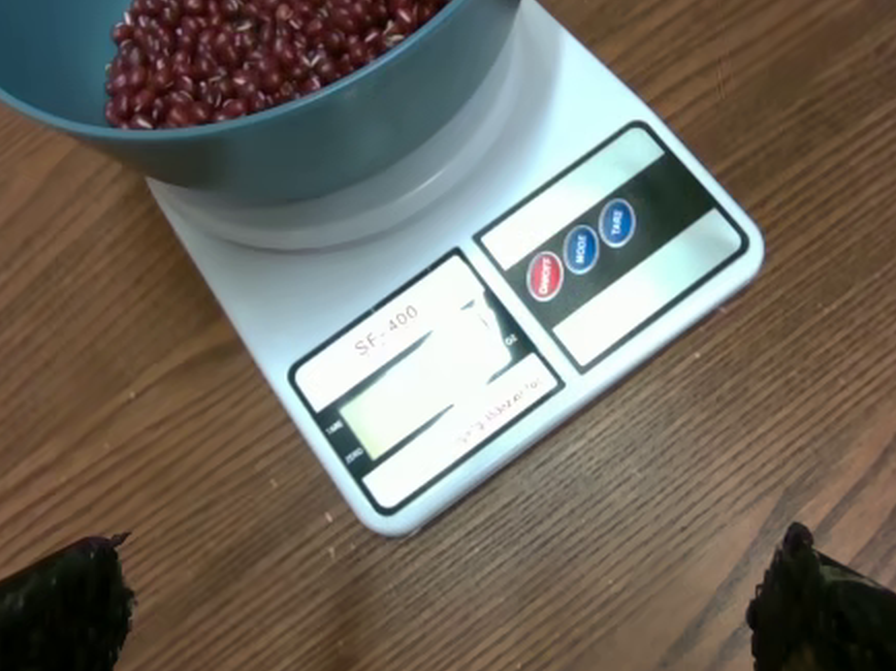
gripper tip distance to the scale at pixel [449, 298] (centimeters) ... 12.5
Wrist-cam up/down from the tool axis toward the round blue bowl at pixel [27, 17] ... up
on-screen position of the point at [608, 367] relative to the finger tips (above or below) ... above
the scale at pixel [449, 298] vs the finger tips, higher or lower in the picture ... higher
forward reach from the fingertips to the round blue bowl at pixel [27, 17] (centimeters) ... 15.0
